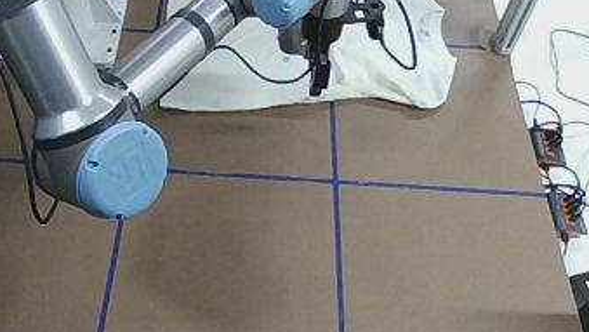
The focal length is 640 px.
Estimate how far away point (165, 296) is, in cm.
109.7
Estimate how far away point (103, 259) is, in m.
1.14
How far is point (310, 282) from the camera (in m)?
1.11
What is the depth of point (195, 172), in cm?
125.0
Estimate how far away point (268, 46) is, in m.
1.45
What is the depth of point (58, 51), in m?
0.68
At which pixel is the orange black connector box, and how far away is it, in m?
(546, 141), 1.381 m
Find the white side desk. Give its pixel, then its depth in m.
(581, 40), 1.619 m
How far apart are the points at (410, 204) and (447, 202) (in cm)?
7.1
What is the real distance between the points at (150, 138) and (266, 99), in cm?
65.9
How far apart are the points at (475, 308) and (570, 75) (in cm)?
78.8
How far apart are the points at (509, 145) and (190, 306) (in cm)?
72.5
